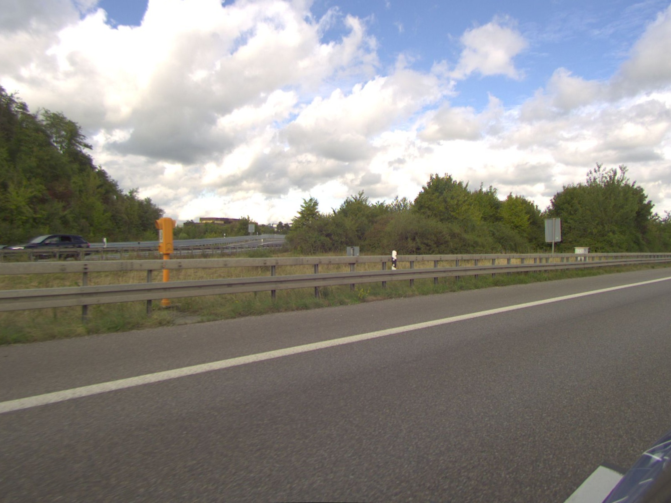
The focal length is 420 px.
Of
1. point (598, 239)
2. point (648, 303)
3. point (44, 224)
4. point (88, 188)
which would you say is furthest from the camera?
point (88, 188)

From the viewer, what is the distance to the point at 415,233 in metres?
30.4

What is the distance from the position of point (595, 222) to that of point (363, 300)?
1443 inches

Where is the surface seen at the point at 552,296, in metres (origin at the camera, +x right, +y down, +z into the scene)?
(6.25, 1.26, 12.22)

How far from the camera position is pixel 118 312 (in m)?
7.63

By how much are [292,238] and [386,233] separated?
28.9 feet

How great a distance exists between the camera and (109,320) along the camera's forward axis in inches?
279

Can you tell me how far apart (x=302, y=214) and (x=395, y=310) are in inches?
1210

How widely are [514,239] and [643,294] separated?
27790 mm

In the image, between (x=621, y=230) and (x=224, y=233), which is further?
(x=224, y=233)

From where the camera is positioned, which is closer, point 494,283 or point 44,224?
point 494,283

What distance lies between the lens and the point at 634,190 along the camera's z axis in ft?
145

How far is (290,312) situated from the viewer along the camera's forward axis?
8.94 metres

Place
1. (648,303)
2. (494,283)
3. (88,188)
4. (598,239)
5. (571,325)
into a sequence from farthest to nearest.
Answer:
(88,188), (598,239), (494,283), (648,303), (571,325)

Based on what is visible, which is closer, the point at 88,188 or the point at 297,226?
the point at 297,226

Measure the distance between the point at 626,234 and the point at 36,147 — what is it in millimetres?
74909

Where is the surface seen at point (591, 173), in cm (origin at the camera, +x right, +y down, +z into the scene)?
(2467, -727, 4098)

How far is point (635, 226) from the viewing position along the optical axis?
4155cm

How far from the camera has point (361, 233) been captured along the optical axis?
41.2m

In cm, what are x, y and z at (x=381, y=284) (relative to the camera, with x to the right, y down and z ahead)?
(139, 96, 1271)

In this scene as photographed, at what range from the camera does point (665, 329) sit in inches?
309

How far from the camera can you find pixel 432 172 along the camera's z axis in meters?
35.6

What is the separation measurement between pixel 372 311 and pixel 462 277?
7.45 m
